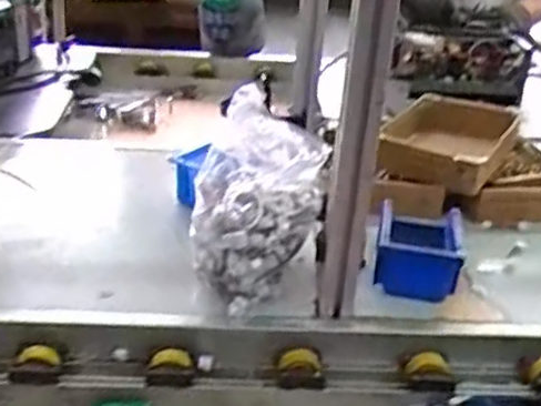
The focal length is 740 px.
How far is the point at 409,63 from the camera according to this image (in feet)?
4.825

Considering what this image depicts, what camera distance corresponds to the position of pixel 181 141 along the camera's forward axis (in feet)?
5.152

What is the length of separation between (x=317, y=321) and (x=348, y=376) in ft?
0.240

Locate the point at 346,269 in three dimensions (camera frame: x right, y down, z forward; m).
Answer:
(0.089, 0.077, 0.861)

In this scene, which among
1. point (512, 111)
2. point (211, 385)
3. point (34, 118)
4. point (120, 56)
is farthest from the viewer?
point (120, 56)

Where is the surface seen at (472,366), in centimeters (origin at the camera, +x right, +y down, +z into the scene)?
(23.3, 18.8, 85.4)

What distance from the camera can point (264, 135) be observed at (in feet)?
2.939

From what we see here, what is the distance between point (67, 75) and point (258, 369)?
1071 millimetres

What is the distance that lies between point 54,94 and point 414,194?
89.7cm

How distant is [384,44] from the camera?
0.738 meters

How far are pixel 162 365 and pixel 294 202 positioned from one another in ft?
0.801

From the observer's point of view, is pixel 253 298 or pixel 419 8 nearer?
pixel 253 298

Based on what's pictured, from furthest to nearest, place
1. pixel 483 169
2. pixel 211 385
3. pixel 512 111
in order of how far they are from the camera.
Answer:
1. pixel 512 111
2. pixel 483 169
3. pixel 211 385

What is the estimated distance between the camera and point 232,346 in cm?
85.5

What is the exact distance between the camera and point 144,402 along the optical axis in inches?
32.06

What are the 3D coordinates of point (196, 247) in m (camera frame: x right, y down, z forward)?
(-0.087, 0.053, 0.867)

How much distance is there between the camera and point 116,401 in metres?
0.817

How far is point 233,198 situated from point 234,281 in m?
0.098

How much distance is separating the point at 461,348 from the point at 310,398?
18.9 cm

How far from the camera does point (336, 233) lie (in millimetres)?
839

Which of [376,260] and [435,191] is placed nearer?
[376,260]

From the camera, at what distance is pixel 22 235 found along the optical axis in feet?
3.611

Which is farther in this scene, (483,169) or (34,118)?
(34,118)
